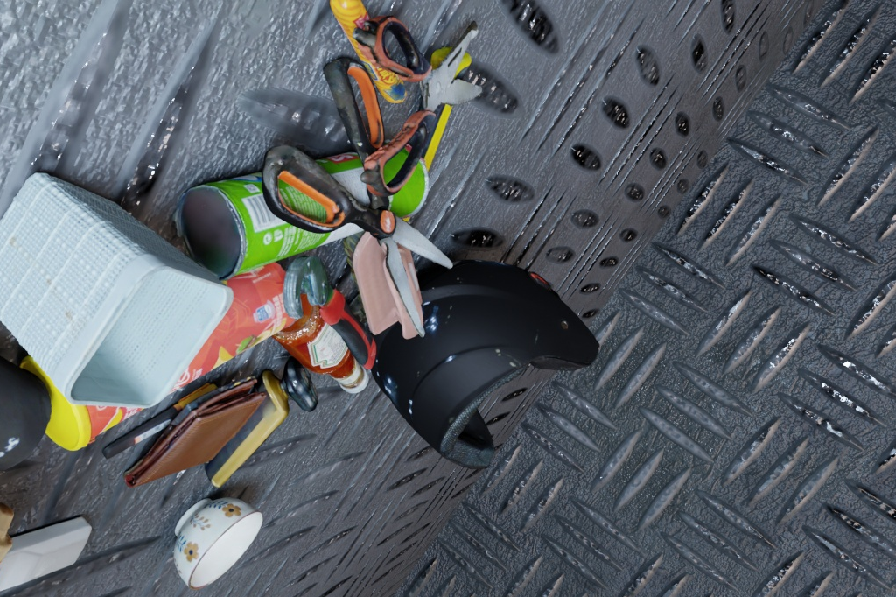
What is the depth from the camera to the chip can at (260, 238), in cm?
63.9
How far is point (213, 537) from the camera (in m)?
0.897
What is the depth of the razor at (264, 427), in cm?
85.2
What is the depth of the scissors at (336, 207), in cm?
61.8
